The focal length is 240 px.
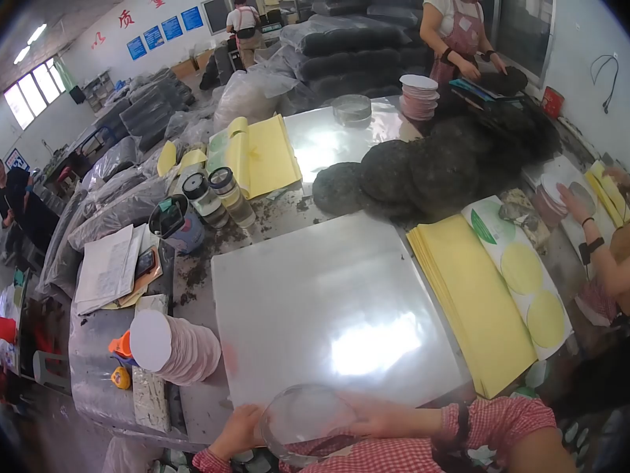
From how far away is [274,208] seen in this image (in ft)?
2.394

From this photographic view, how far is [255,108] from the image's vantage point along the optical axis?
1739 millimetres

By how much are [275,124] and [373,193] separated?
1.893ft

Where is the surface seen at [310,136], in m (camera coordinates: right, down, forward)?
(-0.017, -0.391, 0.885)

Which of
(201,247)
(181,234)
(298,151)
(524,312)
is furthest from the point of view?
(298,151)

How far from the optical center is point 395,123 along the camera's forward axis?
884 mm

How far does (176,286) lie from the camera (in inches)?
24.99

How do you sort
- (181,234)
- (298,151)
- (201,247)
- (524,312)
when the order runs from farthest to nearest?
(298,151) → (201,247) → (181,234) → (524,312)

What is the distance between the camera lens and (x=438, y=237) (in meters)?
0.566

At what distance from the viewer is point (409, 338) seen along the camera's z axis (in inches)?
18.69

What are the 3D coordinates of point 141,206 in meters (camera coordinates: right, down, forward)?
(-0.682, -0.119, 0.766)

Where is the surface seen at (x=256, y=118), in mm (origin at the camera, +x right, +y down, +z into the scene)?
(-504, -1011, 1857)

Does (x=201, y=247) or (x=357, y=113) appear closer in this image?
(x=201, y=247)

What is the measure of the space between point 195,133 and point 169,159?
1.384 m

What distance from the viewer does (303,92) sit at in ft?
5.126

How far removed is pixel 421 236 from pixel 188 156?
926 mm

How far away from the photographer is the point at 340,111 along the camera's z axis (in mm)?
904

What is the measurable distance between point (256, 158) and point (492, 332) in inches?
36.32

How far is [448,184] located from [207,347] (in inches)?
29.00

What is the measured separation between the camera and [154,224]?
0.623 meters

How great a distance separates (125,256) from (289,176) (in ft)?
2.218
